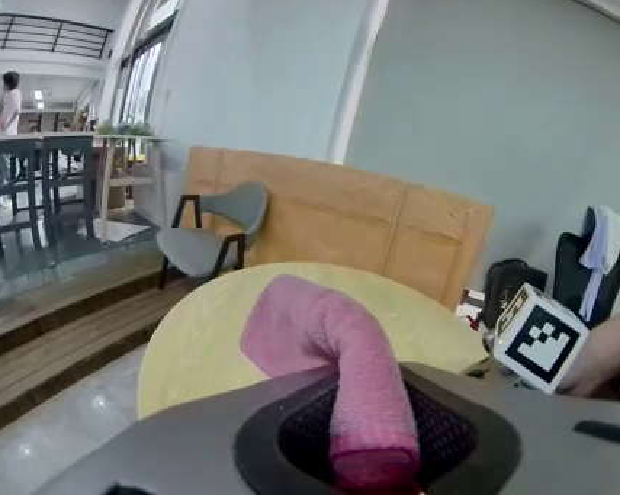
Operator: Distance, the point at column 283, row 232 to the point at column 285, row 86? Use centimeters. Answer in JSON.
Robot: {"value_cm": 87.7}
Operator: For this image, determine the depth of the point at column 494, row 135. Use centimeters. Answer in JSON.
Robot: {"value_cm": 77.3}
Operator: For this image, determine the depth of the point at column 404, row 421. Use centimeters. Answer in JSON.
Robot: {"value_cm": 5.6}
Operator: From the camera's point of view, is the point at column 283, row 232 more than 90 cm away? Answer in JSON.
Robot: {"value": true}
